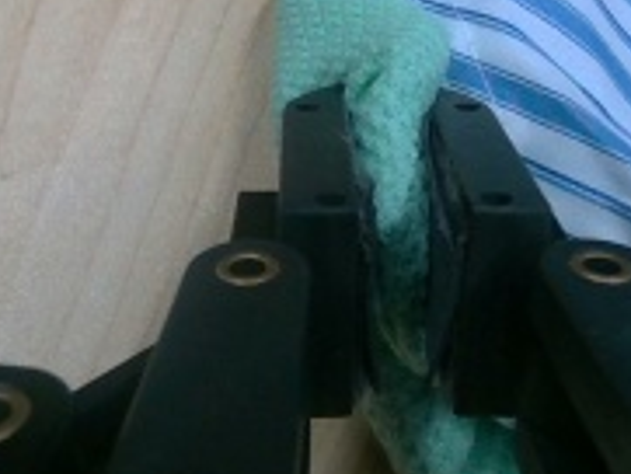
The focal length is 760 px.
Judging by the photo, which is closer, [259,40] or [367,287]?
[367,287]

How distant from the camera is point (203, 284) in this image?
7.2cm

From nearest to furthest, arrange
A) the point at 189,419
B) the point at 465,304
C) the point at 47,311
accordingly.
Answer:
1. the point at 189,419
2. the point at 465,304
3. the point at 47,311

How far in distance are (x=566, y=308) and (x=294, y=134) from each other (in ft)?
0.132

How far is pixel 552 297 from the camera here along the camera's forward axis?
69 millimetres

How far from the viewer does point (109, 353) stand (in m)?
0.110

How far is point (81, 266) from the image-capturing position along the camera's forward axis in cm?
11.4

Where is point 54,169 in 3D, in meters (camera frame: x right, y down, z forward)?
(-0.041, -0.011, 0.119)

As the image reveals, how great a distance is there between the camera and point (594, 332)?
0.064 meters

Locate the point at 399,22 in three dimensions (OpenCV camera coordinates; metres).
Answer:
(0.012, -0.030, 0.103)

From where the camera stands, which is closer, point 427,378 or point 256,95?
point 427,378

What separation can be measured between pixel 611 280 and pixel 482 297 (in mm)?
14

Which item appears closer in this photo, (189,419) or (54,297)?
(189,419)

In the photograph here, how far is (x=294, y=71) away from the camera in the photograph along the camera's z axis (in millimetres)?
108

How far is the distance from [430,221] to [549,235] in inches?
0.68

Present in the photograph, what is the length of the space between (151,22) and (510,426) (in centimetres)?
8.7

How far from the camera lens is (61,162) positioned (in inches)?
4.70

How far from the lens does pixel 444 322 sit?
3.30 inches

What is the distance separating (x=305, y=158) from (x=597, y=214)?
0.149ft

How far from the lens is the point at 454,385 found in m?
0.084

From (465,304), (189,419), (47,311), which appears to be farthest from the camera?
(47,311)

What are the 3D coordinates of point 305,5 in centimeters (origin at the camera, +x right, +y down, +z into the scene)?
(-0.2, -3.6, 11.3)

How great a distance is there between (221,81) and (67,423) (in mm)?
76
